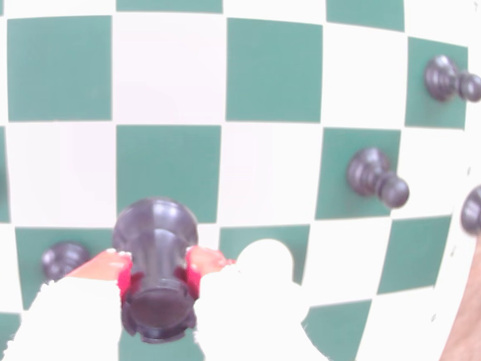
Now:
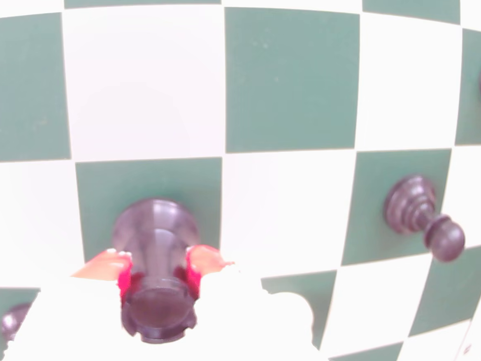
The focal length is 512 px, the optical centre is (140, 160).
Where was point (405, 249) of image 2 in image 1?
[368, 210]
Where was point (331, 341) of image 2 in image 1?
[309, 287]
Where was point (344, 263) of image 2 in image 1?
[316, 218]
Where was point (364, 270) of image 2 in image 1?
[333, 225]
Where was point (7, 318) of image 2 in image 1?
[47, 256]
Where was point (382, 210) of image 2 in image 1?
[345, 175]
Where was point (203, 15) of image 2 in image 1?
[211, 22]
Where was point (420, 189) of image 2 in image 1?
[375, 158]
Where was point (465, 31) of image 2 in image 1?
[409, 38]
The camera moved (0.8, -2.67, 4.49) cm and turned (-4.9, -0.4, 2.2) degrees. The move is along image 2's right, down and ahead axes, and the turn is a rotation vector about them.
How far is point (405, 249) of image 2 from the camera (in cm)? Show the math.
Match in image 1: (368, 210)
Lens distortion: too large to triangulate
Estimated depth ≈ 13.6 cm
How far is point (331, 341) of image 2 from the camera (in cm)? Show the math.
Match in image 1: (309, 287)
Lens distortion: too large to triangulate
Estimated depth ≈ 14.7 cm
